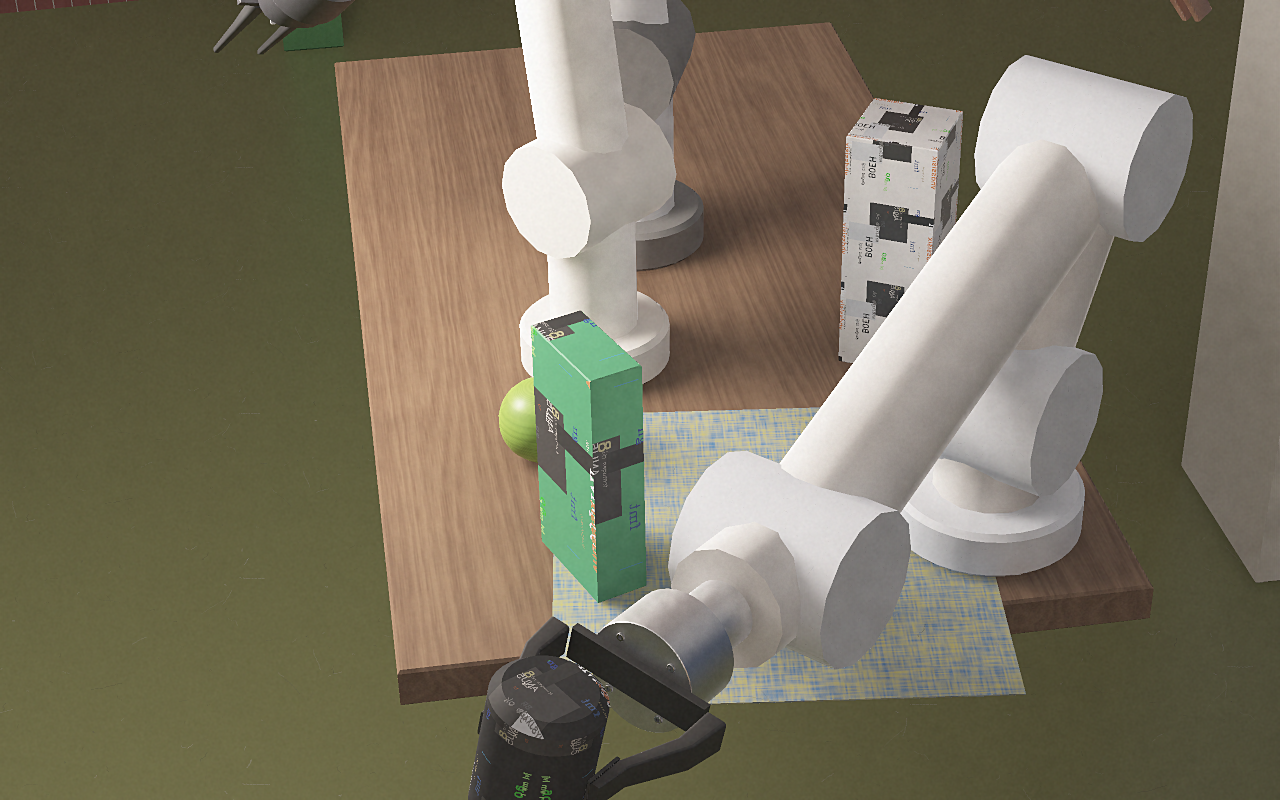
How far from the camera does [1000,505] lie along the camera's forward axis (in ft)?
4.917

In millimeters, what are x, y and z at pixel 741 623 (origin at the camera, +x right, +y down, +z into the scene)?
(57, 126, 1268)

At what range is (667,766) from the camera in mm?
1174

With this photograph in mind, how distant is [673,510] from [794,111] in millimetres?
647

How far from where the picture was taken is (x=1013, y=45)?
14.029ft

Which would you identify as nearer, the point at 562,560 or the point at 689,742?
the point at 689,742

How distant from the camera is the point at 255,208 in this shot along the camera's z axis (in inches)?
148.79

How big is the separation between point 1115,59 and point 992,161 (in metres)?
2.862

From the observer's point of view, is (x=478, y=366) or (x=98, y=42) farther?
(x=98, y=42)

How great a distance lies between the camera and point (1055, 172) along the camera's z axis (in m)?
1.429

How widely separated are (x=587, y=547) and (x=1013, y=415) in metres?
0.289

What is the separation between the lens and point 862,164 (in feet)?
5.367

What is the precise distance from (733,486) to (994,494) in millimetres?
249

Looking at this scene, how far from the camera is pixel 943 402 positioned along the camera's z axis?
136.1 centimetres

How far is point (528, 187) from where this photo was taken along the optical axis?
1635mm

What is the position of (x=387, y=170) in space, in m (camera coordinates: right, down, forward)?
(-0.227, -0.206, 2.018)

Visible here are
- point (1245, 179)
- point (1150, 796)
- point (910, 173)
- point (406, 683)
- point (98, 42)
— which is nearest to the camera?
point (406, 683)
